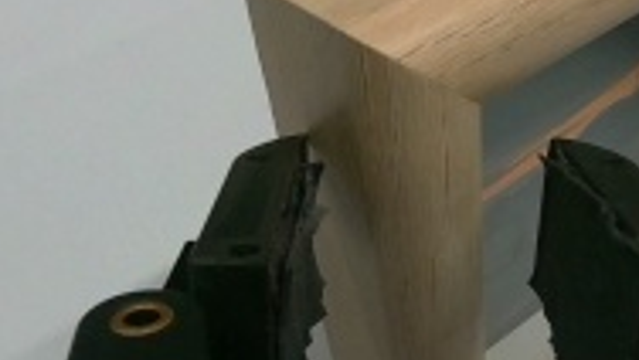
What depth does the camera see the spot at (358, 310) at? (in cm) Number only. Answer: 12
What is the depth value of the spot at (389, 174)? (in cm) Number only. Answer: 9
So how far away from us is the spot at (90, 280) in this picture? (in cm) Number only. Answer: 21
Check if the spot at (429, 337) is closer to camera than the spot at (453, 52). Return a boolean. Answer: False
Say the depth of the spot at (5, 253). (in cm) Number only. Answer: 22
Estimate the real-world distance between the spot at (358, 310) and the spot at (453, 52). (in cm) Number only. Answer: 5
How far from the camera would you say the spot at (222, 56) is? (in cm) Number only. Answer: 27
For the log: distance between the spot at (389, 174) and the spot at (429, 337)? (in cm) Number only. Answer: 3
